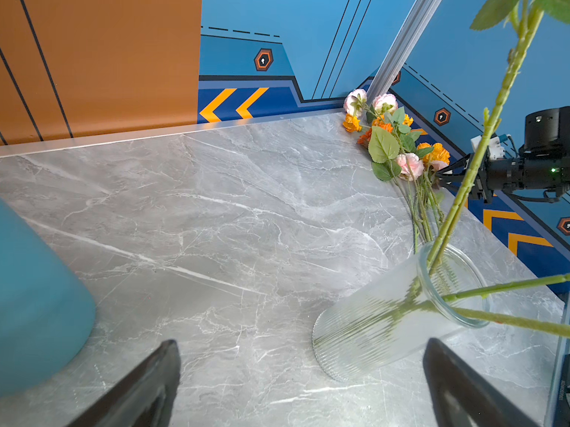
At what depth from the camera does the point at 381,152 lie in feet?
1.980

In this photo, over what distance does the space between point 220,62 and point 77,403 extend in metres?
0.488

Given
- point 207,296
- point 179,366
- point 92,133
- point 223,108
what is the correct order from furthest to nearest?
point 223,108, point 92,133, point 207,296, point 179,366

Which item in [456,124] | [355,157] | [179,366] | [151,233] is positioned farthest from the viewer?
[456,124]

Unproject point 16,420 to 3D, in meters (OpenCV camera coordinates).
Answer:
(-0.221, 0.162, 0.228)

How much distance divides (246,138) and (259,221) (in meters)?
0.199

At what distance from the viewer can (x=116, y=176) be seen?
388 millimetres

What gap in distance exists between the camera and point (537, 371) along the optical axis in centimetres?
40.9

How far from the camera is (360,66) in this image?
70.8 cm

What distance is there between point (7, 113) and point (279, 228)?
1.302 feet

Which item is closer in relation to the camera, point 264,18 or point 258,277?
point 258,277

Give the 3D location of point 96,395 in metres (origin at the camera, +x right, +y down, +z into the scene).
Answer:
(-0.173, 0.159, 0.249)

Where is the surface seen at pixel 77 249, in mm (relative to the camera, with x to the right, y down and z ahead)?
(-243, 39, 317)

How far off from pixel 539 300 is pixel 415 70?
2.100 ft

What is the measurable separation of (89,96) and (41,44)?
2.99 inches

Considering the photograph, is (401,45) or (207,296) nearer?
(207,296)

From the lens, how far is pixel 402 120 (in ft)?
2.293

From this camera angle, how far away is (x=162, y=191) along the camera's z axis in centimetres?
39.7

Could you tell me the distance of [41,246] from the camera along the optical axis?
0.652ft

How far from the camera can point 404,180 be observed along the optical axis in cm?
62.6

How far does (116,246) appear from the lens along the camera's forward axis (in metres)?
0.331

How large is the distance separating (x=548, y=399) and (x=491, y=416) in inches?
21.75

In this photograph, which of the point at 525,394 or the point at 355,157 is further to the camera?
the point at 355,157
